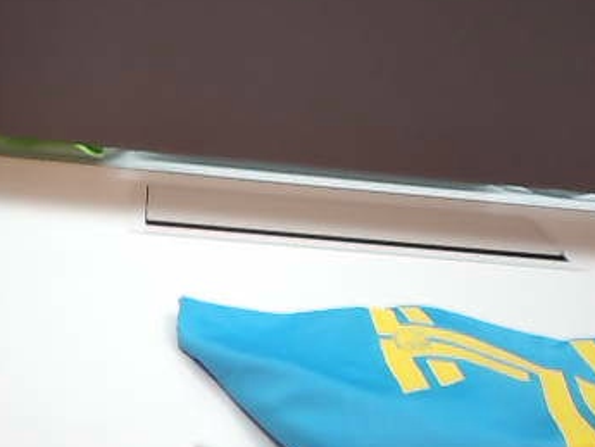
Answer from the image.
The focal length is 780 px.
distance the surface at column 157, row 384 and the surface at column 212, row 149
Round it. Tell me briefly.
14 in

Would you say the surface at column 354, row 125 sits under 70 in away from the camera? Return a boolean.
True

For this image, is the surface at column 164, row 384 less than 40 in away from the camera? Return a boolean.
True

